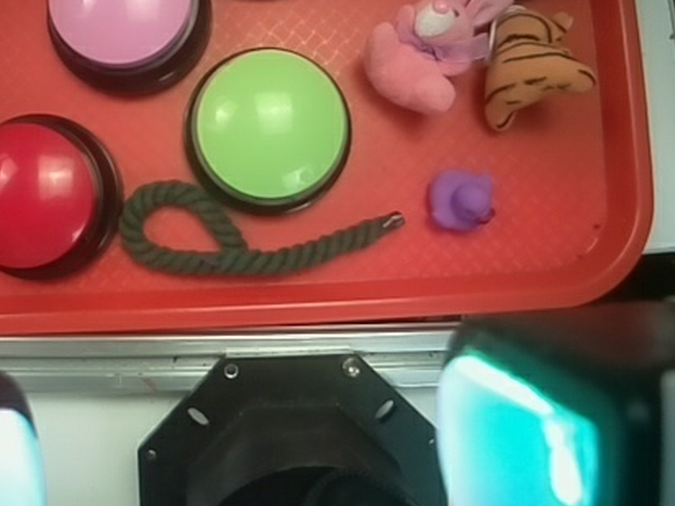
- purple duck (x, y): x=459, y=198
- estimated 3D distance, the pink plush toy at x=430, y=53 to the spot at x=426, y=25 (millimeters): 15
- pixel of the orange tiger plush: x=533, y=69
